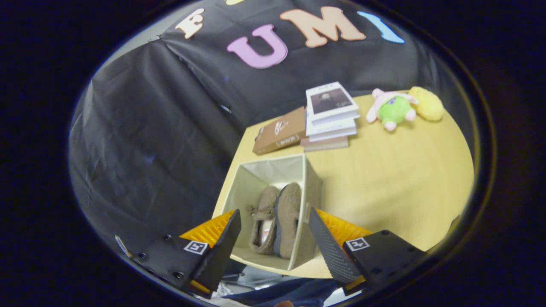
The spot at pixel (223, 106) appears at a camera distance of 33.9 in.
In camera coordinates, the spot at pixel (384, 138) has a depth of 14.9 in.
From the viewpoint of this photo, the spot at pixel (318, 118) is 17.3 in away.
From the look of it, the spot at pixel (190, 111) is 27.5 in from the camera.
Between the spot at pixel (354, 223) and the spot at pixel (259, 232), the nearer to the camera turns out to be the spot at pixel (354, 223).
The distance from the camera to the spot at pixel (173, 168) is 23.2 in.
